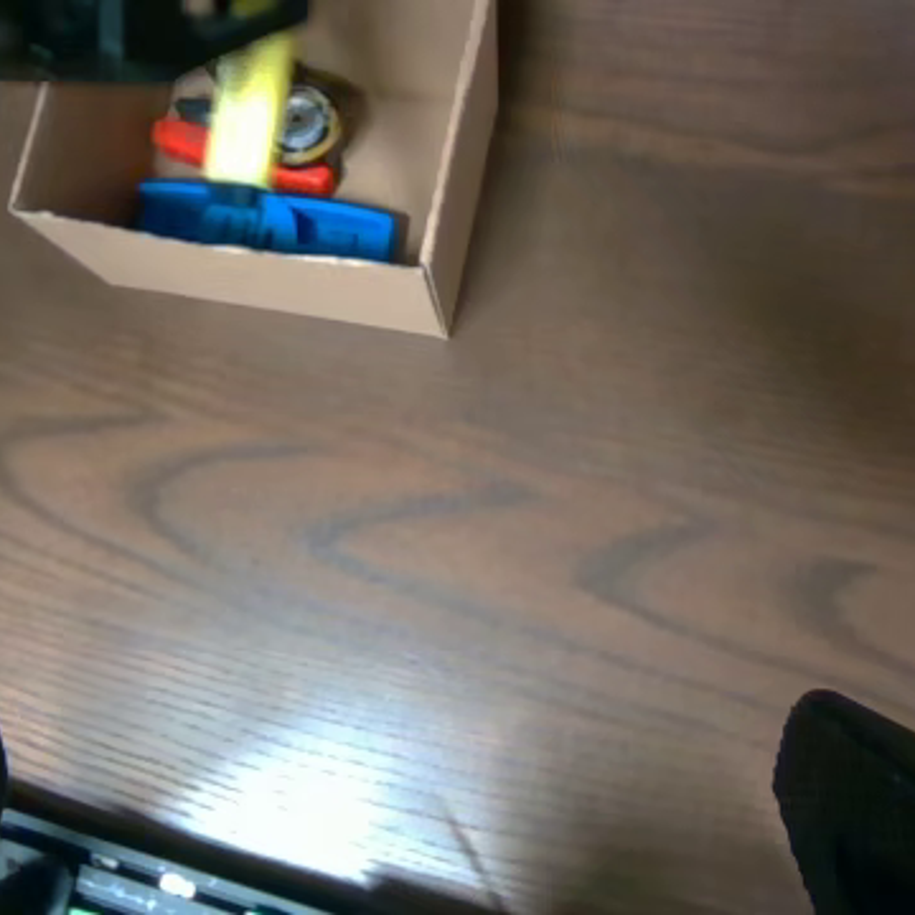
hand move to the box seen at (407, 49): right 1.1 centimetres; up 8.6 centimetres; forward 42.7 centimetres
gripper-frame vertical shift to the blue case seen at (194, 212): up 0.7 centimetres
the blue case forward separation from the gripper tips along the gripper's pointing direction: 37.3 centimetres
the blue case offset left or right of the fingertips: left 10.1 centimetres
